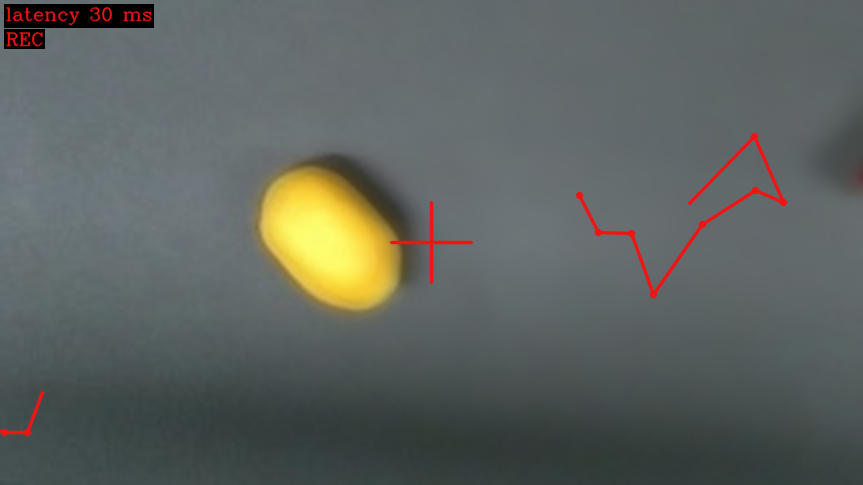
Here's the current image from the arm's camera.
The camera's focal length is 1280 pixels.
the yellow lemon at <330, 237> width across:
5.8 cm.
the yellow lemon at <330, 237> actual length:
8.6 cm.
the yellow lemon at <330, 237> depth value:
65.2 cm.
